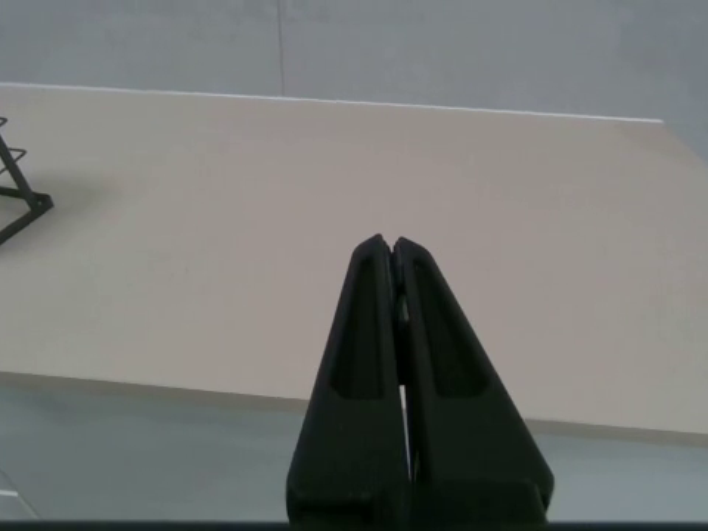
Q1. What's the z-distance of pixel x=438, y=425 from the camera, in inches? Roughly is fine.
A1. around 3 inches

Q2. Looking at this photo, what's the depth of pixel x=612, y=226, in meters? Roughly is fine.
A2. around 0.49 meters

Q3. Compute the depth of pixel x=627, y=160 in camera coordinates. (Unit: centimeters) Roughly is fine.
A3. around 60 centimeters

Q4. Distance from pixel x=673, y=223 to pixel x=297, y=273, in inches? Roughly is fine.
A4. around 16 inches

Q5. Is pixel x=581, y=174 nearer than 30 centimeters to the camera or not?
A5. no

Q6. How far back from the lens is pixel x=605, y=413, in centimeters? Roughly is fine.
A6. around 34 centimeters

